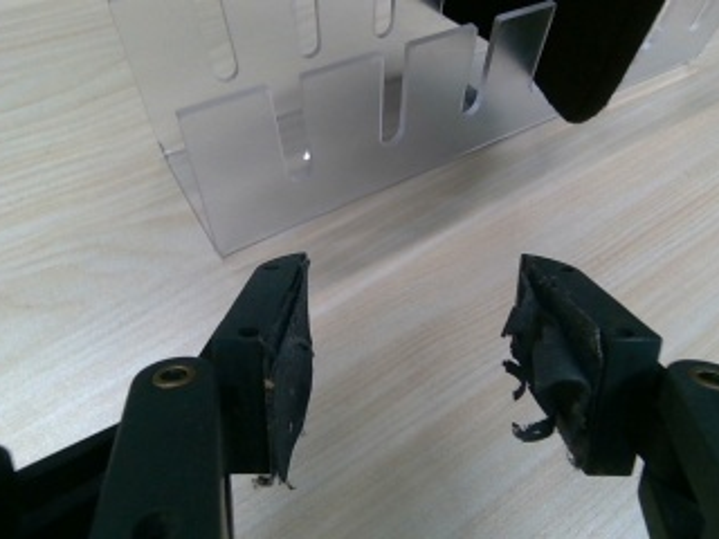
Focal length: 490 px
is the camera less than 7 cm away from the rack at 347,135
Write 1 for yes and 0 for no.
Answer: 0
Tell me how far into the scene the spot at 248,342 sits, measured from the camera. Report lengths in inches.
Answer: Estimated at 2.9 in.
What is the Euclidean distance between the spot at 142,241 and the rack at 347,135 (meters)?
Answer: Looks like 0.090 m.
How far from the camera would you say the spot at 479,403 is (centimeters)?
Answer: Maybe 16.0 cm.
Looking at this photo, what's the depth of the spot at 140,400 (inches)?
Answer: About 2.6 in.
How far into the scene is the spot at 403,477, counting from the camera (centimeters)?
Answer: That's 14.6 cm.
